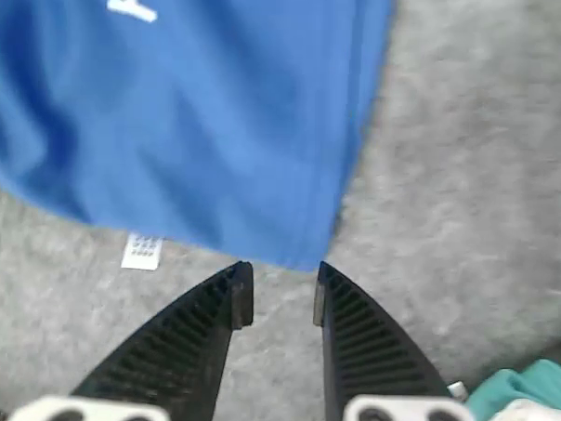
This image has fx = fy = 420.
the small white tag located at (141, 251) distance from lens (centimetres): 20.3
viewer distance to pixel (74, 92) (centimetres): 17.0
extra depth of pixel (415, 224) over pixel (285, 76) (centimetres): 2.6
